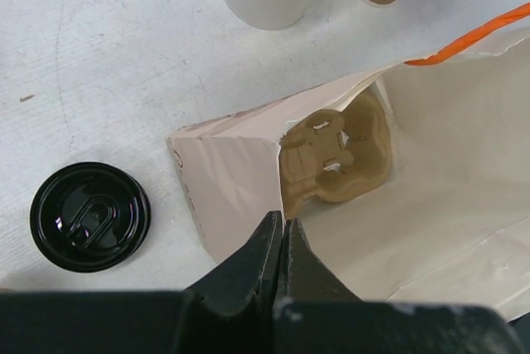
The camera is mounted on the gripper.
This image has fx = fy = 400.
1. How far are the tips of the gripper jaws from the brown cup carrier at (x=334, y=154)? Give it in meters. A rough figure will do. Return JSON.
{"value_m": 0.26}
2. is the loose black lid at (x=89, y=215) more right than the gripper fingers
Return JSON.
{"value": false}
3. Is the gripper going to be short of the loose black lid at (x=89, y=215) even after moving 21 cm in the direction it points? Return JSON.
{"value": false}
